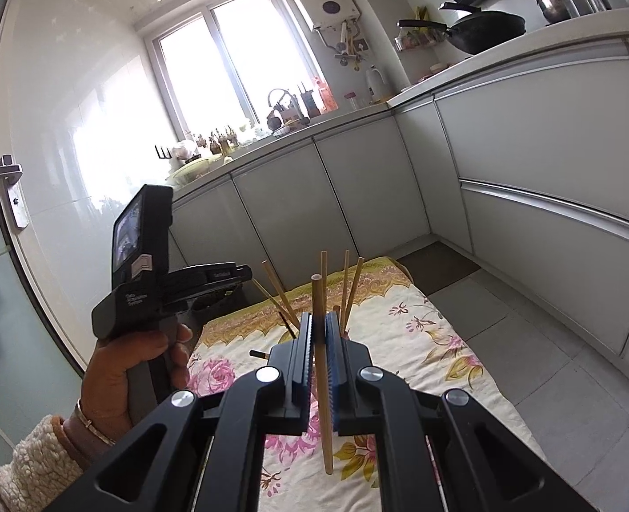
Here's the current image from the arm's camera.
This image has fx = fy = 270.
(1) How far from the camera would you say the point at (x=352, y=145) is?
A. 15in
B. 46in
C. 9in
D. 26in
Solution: B
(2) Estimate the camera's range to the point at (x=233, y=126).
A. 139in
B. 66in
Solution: B
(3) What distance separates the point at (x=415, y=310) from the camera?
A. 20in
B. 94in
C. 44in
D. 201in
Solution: A
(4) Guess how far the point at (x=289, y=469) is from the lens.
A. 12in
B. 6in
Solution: A
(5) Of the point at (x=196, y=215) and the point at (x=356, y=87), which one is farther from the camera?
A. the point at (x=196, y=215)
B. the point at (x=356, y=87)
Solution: B
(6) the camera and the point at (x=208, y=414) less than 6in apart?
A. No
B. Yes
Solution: B
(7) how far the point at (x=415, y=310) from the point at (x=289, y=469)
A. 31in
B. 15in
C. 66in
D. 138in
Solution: B
